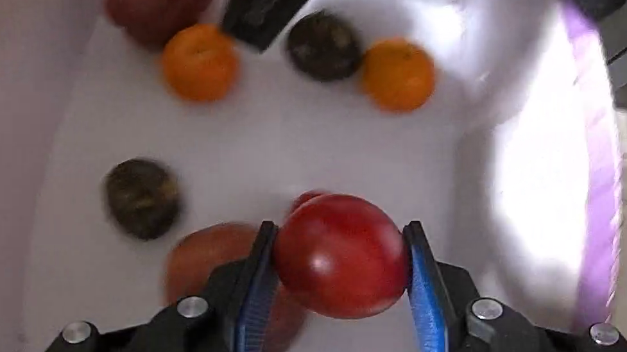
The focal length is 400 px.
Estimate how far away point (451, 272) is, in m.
0.09
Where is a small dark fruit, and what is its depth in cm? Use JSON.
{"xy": [143, 196], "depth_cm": 17.2}
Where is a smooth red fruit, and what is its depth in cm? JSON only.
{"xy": [339, 254], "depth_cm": 9.7}
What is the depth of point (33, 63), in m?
0.15
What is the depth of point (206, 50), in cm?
18.8
